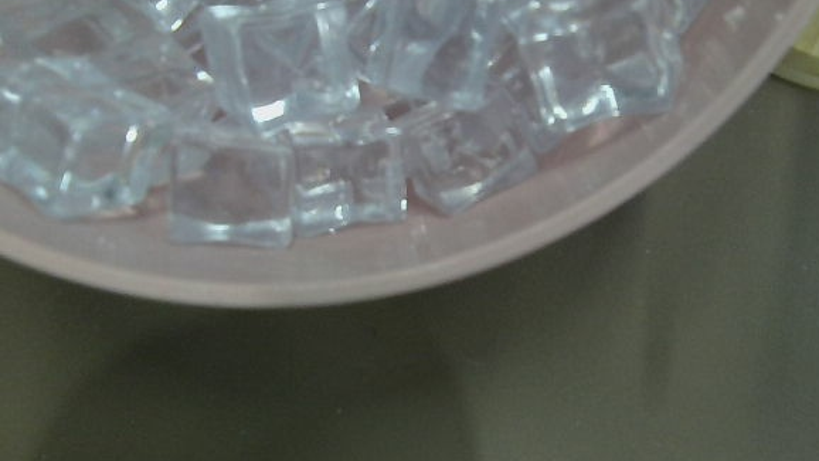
| the ice at (231, 180) width, estimated (centimetres) | 2.2 |
| lens-to-ice at (231, 180) distance (centimetres) | 12.7 |
